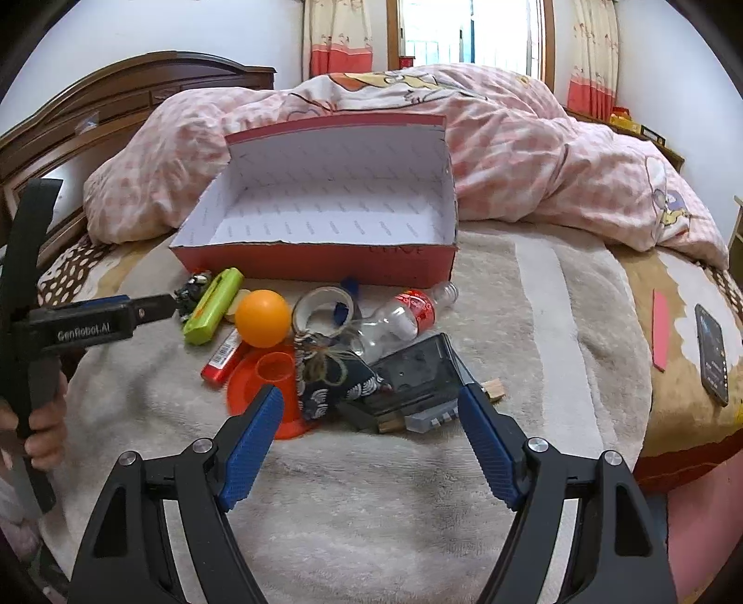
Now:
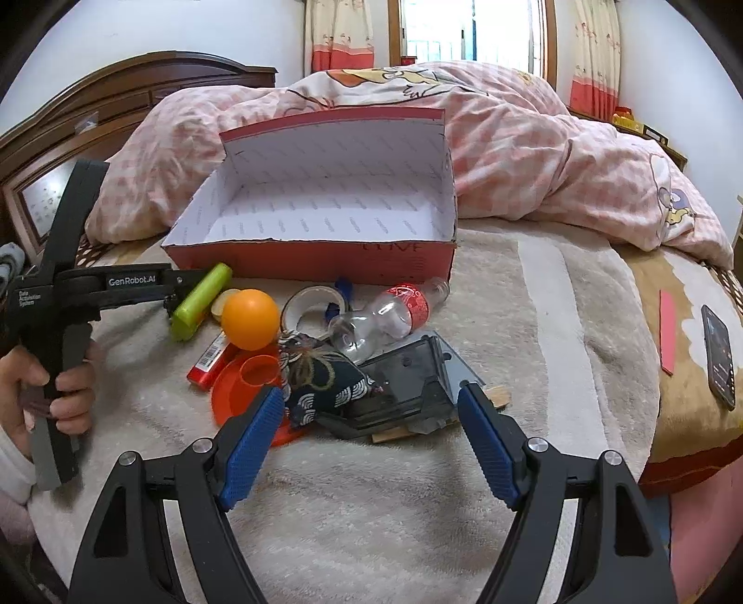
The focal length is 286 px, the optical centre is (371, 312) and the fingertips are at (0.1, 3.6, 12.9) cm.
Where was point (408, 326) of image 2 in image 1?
[416, 329]
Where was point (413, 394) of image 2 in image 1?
[419, 390]
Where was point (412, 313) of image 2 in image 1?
[419, 317]
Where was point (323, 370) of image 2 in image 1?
[336, 367]
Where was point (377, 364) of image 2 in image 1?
[386, 362]
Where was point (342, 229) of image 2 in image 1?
[346, 231]
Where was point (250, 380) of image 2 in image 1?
[265, 376]
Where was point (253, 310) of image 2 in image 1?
[266, 310]
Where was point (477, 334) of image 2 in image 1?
[476, 332]
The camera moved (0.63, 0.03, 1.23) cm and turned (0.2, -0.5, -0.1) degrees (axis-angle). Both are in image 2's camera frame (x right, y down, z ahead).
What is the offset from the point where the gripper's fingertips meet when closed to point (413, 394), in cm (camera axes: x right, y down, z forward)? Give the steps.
In image 1: (419, 390)
Lens distortion: small
Corrected for the turn = (419, 390) rotated by (-0.2, 0.5, 0.1) degrees = (421, 391)
Shift in x = 421 - 413 = 8 px, too small to triangulate
Estimated depth ≈ 13.1 cm
Right of the camera ≈ 2.0 cm
Down from the camera ≈ 3.9 cm
Offset = (right, down, depth) - fingertips = (2.0, 3.9, 13.1) - (0.1, 3.6, 12.9) = (1.9, 0.3, 0.2) cm
Between the fingers? yes
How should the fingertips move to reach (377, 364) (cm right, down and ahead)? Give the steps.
In image 1: (386, 362)
Lens distortion: small
Corrected for the turn = (386, 362) rotated by (-0.2, 0.5, 0.1) degrees = (388, 363)
Shift in x = 388 - 377 = 11 px
Pixels from centre = 388 - 371 = 17 px
Depth = (focal length * move right - pixels from centre * move ahead) / shift = (286 * 0.63 - 17 * 1.23) / 11 = (180.18 - 20.91) / 11 = 159.27 / 11 = 14.5 cm
Right of the camera = (x - centre x) * depth / focal length = (377 - 371) * 14.5 / 286 = 0.3 cm
Down from the camera = (y - centre y) * depth / focal length = (364 - 312) * 14.5 / 286 = 2.6 cm
Offset = (right, down, depth) - fingertips = (0.3, 2.6, 14.5) - (0.1, 3.6, 12.9) = (0.2, -1.0, 1.6) cm
Between the fingers? no
